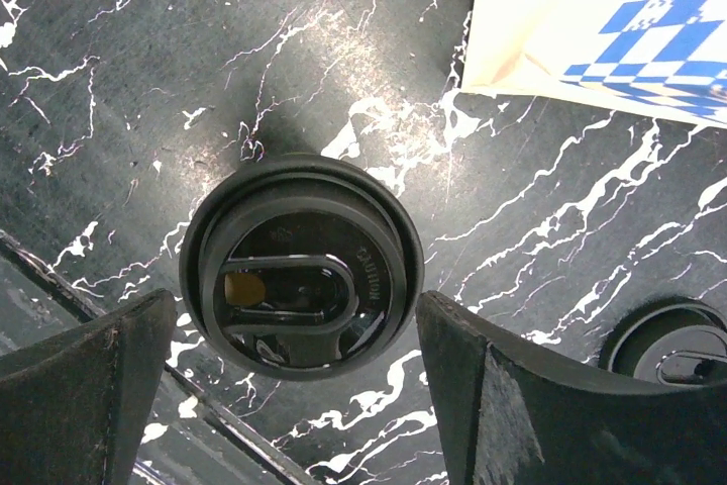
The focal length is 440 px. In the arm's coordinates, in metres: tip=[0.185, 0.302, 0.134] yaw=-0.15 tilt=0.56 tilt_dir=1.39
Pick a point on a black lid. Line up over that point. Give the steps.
Black lid: at (301, 250)
Going straight down, the gripper lands at: (292, 295)
Offset right in the image ≈ 0.004 m
Offset up in the image ≈ 0.017 m
Image right, in the arm's axes = (cos(yaw), sin(yaw)) = (cos(-0.15), sin(-0.15)) = (0.989, -0.149)
Image up, in the arm's axes = (-sin(yaw), cos(yaw)) = (0.149, 0.989)
Move = offset right * image right + offset up * image up = 0.004 * (0.989, -0.149) + 0.017 * (0.149, 0.989) = (0.006, 0.016) m
Target = tip + move = (0.185, 0.302) + (0.006, 0.016) = (0.191, 0.318) m
Length of the move = sqrt(0.006^2 + 0.016^2) = 0.017 m
Lined up before the move (within 0.02 m)? 0.017 < 0.02, so yes
